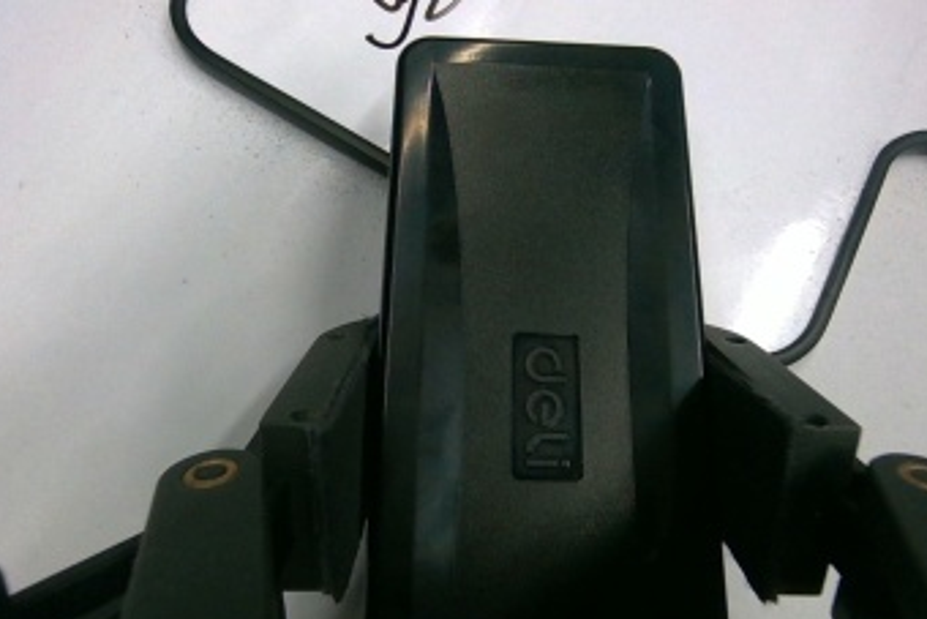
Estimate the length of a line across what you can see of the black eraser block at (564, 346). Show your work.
True size ≈ 4.4 cm
Opposite edges: (383, 346), (699, 346)
Apparent size = 699 - 383 = 316 px
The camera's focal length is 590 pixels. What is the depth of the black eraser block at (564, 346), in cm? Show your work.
Distance from the camera = focal length * true size / apparent size = 590 * 4.4 / 316 = 8.2 cm
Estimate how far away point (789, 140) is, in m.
0.141
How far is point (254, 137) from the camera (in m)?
0.131
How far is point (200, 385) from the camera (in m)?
0.115
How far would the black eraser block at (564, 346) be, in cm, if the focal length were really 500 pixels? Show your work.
Distance from the camera = focal length * true size / apparent size = 500 * 4.4 / 316 = 7.0 cm
